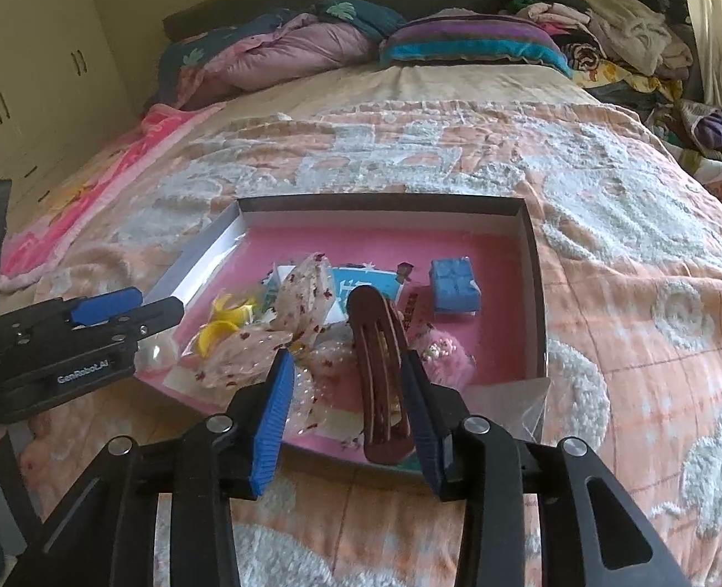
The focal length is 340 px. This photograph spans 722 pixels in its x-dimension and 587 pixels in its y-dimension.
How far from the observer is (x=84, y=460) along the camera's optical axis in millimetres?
186

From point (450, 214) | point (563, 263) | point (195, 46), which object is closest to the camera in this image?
point (563, 263)

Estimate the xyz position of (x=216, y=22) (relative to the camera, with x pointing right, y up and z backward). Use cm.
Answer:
(-89.1, 168.6, -147.6)

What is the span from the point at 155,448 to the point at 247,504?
133 millimetres

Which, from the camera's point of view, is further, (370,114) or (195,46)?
(195,46)

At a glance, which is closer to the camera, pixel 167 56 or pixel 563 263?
pixel 563 263

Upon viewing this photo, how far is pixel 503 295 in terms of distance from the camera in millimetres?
237

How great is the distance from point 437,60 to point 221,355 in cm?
108.6

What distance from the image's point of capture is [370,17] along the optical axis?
91.2 cm

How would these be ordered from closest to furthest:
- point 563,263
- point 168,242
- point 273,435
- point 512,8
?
1. point 273,435
2. point 563,263
3. point 168,242
4. point 512,8

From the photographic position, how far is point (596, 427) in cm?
15.3

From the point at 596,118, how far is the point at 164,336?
27.59 inches

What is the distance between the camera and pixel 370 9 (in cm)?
90.4

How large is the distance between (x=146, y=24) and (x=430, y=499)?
2947 mm

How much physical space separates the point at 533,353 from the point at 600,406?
5.9 cm

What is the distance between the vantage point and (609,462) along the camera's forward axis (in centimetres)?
13.7

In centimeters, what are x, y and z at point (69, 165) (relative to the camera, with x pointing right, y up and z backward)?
(-205.6, 87.5, -160.3)

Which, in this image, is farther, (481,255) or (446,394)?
(481,255)

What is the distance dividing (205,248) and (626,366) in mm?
379

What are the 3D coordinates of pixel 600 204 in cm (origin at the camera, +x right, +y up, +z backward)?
(26.2, 9.2, -29.3)

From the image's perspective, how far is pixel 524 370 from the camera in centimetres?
18.8

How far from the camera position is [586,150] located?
1.238 ft

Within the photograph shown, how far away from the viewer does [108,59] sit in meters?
1.65
